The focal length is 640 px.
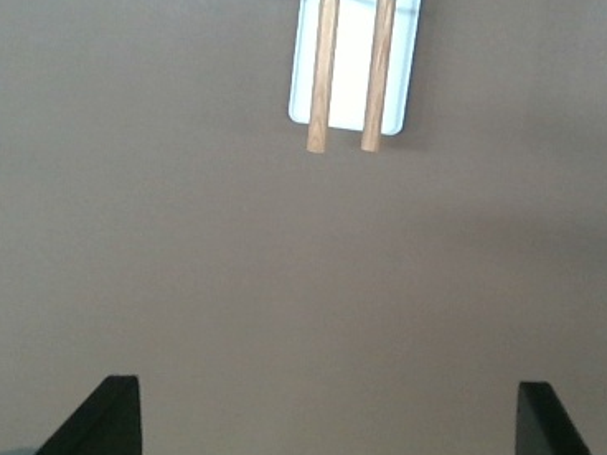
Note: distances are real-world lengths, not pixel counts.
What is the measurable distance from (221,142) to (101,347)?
0.258 m

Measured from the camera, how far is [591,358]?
0.633 metres

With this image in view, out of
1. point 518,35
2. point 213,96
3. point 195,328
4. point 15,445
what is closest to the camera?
point 518,35

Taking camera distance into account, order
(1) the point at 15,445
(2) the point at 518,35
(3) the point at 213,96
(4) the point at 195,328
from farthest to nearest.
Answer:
(1) the point at 15,445 → (4) the point at 195,328 → (3) the point at 213,96 → (2) the point at 518,35

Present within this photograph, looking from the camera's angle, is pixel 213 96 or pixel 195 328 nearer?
pixel 213 96

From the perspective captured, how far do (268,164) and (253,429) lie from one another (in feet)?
0.953

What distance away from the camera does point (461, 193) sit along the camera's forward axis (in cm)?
60.1

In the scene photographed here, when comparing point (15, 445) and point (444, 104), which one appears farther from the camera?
point (15, 445)

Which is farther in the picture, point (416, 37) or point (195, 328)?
point (195, 328)

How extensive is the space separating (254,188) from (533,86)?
281 mm

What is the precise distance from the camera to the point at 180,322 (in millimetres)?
682

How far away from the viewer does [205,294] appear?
66.8 cm

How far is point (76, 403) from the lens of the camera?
28.60 inches

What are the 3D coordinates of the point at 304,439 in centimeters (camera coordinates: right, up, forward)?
(0.3, -22.5, 70.3)

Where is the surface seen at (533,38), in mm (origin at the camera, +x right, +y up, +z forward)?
(208, 170, 548)

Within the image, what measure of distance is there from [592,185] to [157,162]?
418 millimetres

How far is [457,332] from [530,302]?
7.8 centimetres

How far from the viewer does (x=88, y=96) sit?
0.623 m

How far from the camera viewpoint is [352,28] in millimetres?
545

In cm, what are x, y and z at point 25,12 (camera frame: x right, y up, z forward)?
(-25.8, 20.1, 60.7)

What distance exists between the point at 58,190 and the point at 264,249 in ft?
0.695

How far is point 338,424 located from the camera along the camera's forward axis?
2.272 ft

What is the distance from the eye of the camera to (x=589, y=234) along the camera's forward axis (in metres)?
0.595
